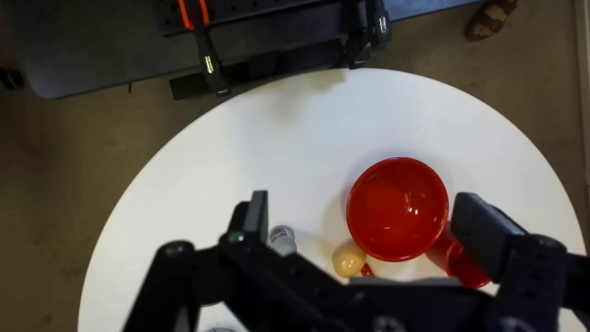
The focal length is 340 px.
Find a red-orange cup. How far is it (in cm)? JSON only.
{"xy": [447, 254], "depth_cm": 52.8}
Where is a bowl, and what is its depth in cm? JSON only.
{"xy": [398, 198], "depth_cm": 57.7}
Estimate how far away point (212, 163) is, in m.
0.544
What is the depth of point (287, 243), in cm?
50.5
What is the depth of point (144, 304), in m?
0.084
